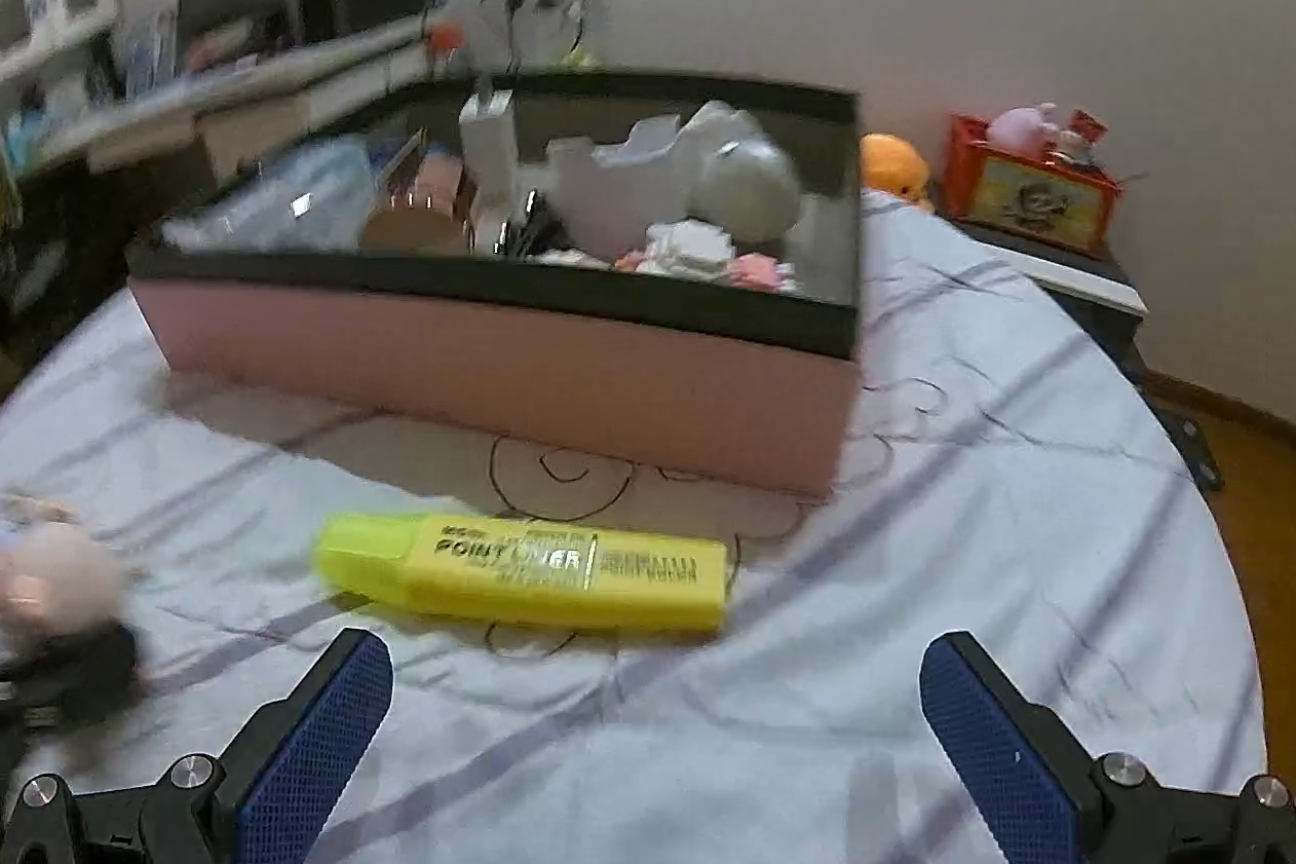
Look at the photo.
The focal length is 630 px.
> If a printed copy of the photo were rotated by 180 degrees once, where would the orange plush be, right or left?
left
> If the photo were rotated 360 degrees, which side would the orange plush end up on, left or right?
right
